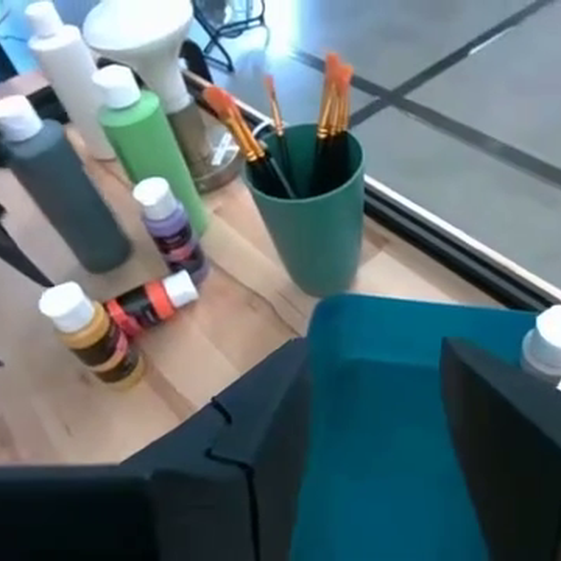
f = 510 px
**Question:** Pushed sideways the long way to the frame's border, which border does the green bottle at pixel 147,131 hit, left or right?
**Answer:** right

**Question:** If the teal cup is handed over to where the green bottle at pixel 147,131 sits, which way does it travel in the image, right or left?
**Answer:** left

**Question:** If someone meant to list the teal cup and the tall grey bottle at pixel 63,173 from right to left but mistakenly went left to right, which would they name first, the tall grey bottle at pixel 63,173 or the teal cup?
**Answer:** the tall grey bottle

